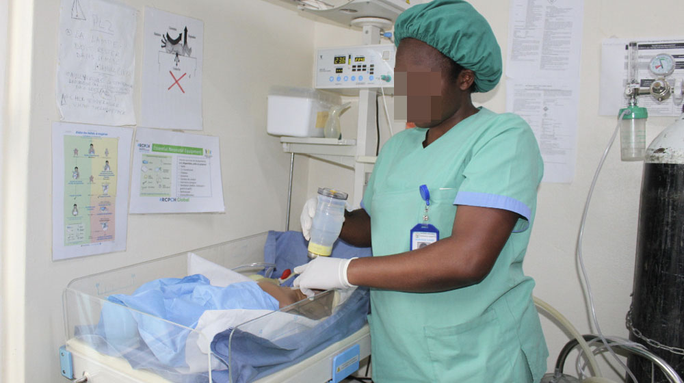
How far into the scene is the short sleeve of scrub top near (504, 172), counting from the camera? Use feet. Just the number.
4.5
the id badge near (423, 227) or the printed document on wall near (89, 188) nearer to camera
id badge
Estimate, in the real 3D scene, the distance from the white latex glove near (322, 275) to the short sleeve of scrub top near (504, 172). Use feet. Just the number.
1.4
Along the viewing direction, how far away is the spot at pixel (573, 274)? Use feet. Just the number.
7.0
